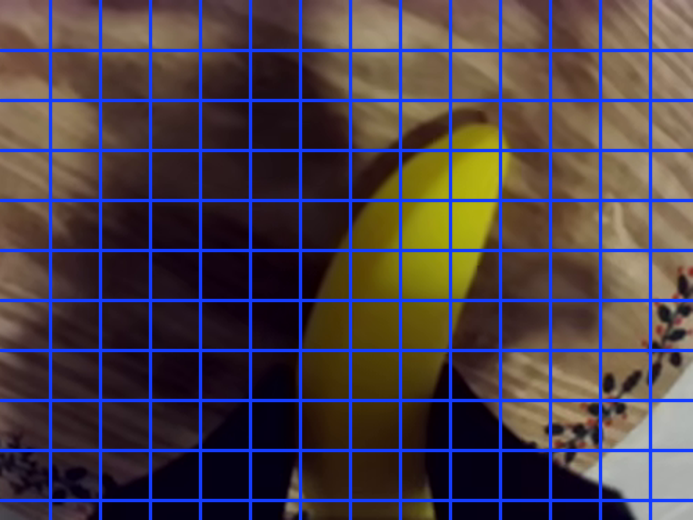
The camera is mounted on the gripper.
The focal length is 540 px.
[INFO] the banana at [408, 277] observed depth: 0.104 m
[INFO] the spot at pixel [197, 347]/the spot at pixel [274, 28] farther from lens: the spot at pixel [197, 347]
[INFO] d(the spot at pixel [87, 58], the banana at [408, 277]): 0.084 m
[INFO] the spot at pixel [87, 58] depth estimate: 0.103 m
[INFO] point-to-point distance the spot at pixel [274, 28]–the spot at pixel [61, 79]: 0.049 m
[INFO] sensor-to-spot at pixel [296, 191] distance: 0.123 m
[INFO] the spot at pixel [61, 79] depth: 0.103 m
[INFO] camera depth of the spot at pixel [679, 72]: 0.123 m
